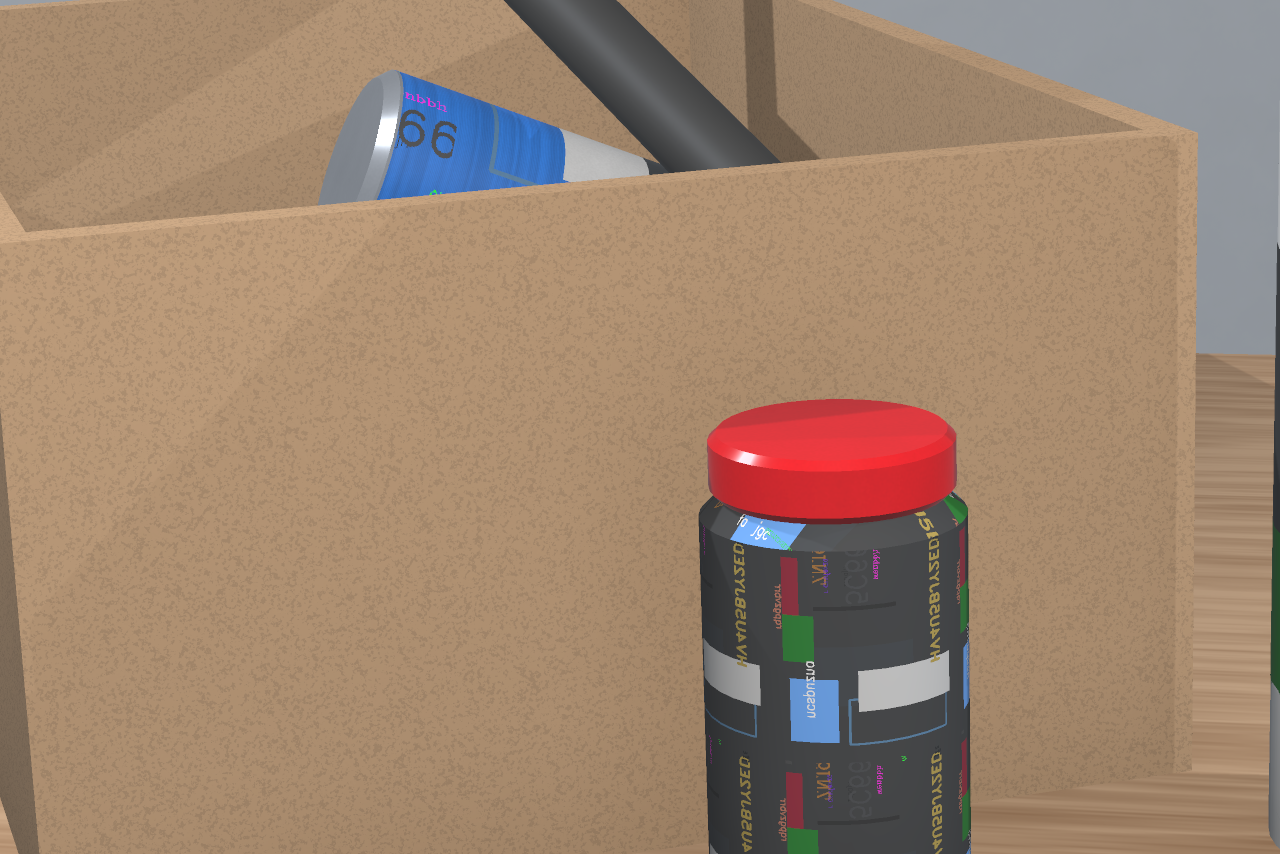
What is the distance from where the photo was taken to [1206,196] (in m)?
3.524

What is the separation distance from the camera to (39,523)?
0.776m

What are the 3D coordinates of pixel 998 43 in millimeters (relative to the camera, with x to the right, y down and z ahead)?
(369, -395, 3452)

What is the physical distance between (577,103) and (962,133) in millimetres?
264

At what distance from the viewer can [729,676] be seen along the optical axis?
2.540 feet

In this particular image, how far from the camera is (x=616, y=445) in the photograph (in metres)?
0.813

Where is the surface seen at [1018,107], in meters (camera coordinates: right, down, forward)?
(0.104, -0.088, 0.920)

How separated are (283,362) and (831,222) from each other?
138 millimetres

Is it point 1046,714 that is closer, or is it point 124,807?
point 124,807

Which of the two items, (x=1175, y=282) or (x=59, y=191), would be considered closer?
(x=1175, y=282)

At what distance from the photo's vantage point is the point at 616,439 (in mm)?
812

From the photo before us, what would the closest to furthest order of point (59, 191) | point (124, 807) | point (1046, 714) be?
point (124, 807) < point (1046, 714) < point (59, 191)

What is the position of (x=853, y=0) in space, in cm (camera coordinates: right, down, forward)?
(21.8, -43.5, 341.9)

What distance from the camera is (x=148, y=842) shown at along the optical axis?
80.2 cm

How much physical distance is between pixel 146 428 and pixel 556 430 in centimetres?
9.9

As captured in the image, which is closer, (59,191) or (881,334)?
(881,334)

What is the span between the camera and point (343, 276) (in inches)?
30.80

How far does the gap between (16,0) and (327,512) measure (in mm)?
2605

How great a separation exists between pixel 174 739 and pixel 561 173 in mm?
304

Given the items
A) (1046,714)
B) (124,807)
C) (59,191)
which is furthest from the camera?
(59,191)

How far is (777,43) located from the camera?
1.110 m

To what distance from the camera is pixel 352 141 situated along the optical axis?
1.058m

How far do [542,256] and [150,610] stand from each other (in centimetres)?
12.5
